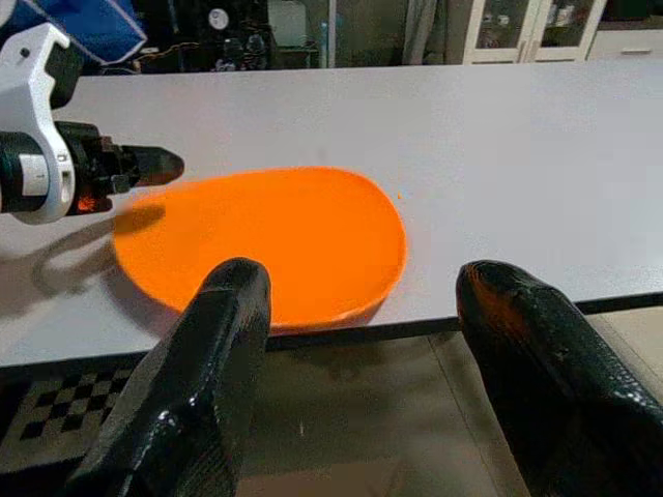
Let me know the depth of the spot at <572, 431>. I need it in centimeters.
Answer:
6.0 cm
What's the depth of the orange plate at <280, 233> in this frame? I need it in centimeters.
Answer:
34.8 cm
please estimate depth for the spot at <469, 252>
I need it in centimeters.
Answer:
32.6 cm
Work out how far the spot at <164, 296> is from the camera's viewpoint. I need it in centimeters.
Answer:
27.9 cm
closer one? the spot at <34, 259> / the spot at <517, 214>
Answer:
The spot at <34, 259>
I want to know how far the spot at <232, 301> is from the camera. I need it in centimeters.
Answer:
7.2 cm
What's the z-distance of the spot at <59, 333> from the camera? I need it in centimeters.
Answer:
25.9 cm
